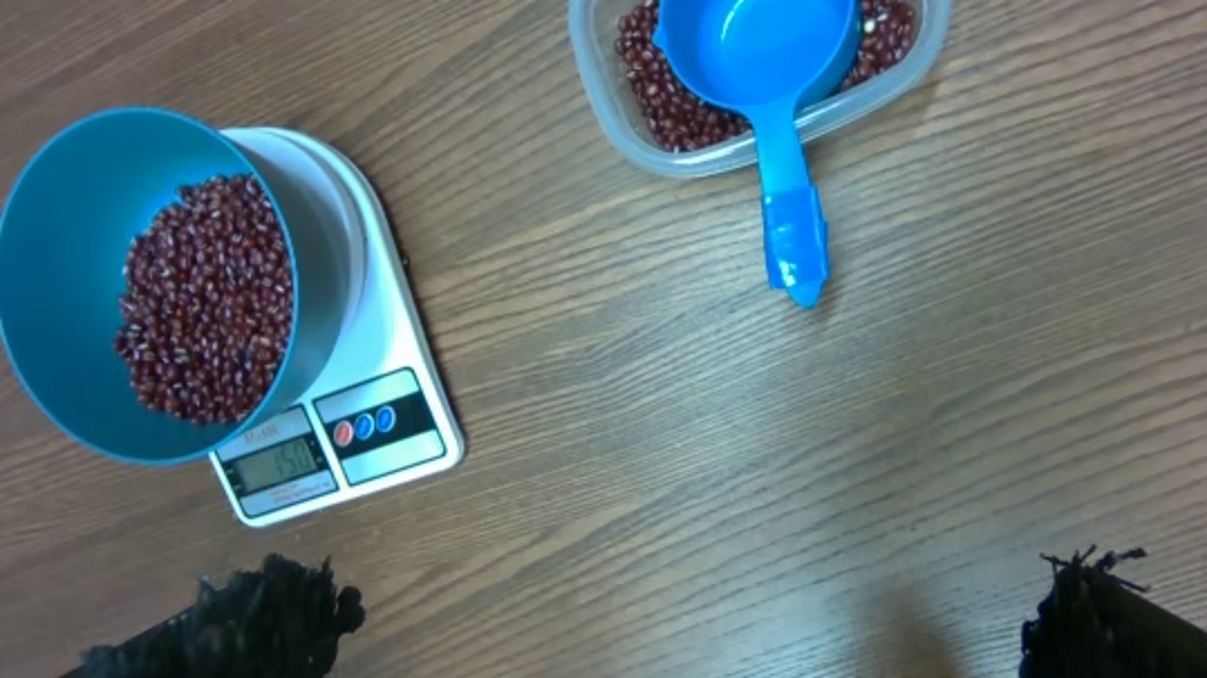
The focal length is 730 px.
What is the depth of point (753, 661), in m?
0.403
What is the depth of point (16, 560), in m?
0.481
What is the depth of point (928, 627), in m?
0.386
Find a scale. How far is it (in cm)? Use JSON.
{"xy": [368, 435], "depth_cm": 41.5}
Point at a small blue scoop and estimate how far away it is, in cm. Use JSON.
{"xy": [755, 36], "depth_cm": 35.1}
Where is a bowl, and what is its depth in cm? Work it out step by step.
Location: (104, 175)
Edges: (66, 430), (245, 157)
Span in pixels = √((245 − 66)² + (430 − 157)²) = 326 px
Actual span ≈ 15.9 cm
Distance from the camera = focal length × actual span / span in pixels = 730 × 15.9 / 326 = 35.6 cm
